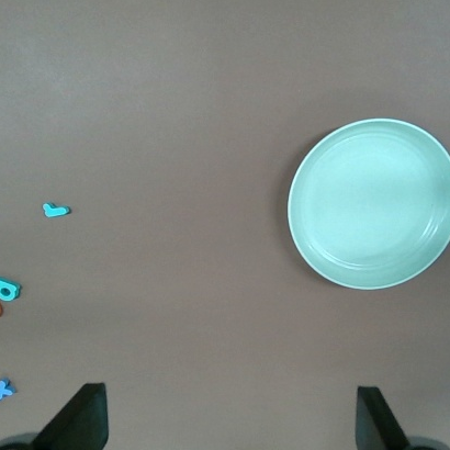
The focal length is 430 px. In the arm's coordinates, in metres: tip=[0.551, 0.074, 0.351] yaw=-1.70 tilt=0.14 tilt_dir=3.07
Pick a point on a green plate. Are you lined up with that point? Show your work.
Green plate: pixel (373, 203)
Going straight down, the gripper lands at: (249, 214)
Gap right in the image ~ 0.149 m
Gap up in the image ~ 0.012 m
Image right, in the arm's axes = (cos(yaw), sin(yaw)) = (cos(-1.70), sin(-1.70)) = (-0.129, -0.992)
Image up, in the arm's axes = (-sin(yaw), cos(yaw)) = (0.992, -0.129)
Move = gap right * image right + gap up * image up = 0.149 * (-0.129, -0.992) + 0.012 * (0.992, -0.129) = (-0.007, -0.149) m
Target = tip + move = (0.551, 0.074) + (-0.007, -0.149) = (0.544, -0.075) m
Distance to move = sqrt((-0.007)**2 + (-0.149)**2) = 0.149 m
Lined up (within 0.02 m)? 0.149 >= 0.02, so no
